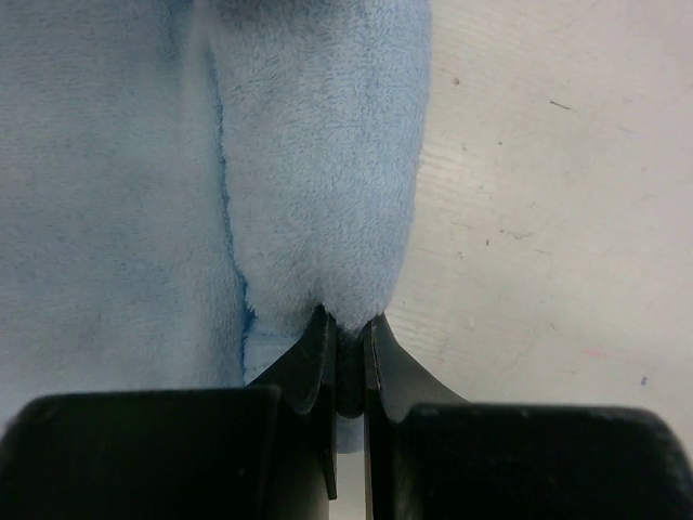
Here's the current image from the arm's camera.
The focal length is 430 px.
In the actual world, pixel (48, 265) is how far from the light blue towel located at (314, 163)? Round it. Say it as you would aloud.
Eleven centimetres

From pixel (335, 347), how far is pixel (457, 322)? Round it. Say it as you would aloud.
Nine centimetres

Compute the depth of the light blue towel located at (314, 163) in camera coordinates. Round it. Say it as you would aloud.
Fourteen centimetres

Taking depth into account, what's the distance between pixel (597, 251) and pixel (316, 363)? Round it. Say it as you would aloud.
Sixteen centimetres

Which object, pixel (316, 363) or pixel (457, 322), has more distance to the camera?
Pixel (457, 322)

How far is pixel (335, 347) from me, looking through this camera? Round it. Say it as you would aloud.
Eleven centimetres

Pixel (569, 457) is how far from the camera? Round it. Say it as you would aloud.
Three centimetres

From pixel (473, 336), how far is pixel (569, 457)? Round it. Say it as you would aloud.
Seventeen centimetres

